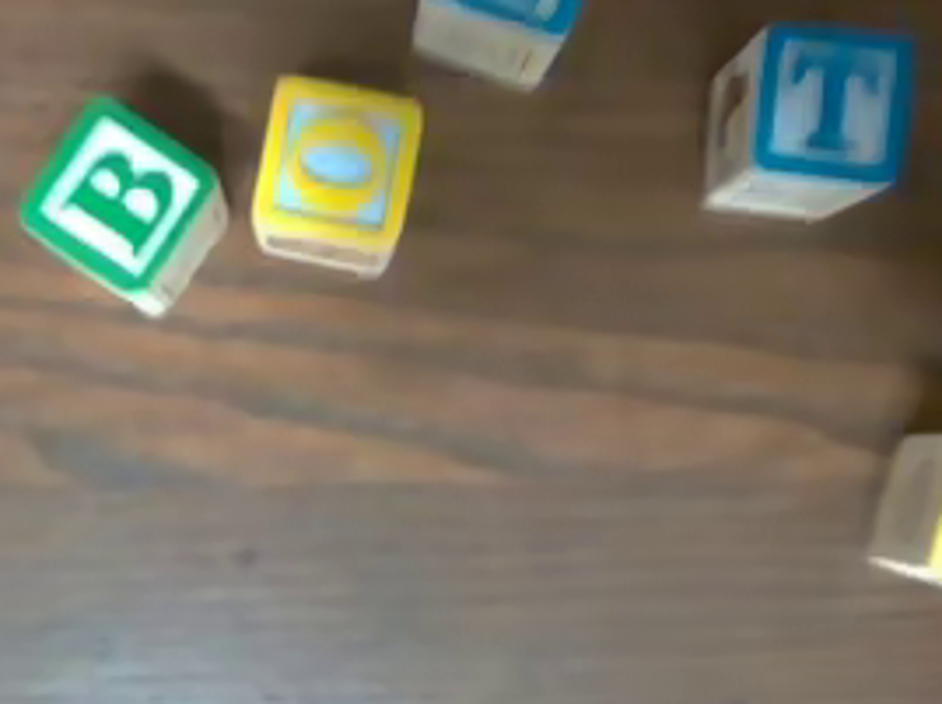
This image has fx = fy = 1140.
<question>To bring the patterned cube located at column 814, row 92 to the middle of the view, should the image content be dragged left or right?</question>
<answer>left</answer>
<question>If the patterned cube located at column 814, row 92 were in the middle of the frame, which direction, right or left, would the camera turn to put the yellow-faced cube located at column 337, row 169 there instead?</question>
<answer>left</answer>
